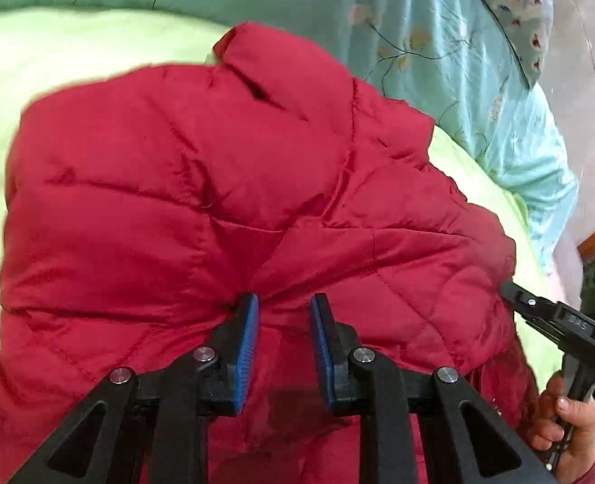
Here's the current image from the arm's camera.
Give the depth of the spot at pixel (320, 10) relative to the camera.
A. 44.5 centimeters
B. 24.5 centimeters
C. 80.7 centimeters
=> B
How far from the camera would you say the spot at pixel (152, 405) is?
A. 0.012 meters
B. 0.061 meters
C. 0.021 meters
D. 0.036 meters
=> B
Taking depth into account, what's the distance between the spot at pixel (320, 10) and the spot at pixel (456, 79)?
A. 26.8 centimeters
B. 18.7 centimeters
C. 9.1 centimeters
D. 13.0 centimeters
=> A
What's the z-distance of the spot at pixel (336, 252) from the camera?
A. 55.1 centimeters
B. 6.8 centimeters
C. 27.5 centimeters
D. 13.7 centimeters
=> D
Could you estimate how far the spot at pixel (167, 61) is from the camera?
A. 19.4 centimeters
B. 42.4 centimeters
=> A
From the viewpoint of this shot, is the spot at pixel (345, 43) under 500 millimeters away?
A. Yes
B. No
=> A
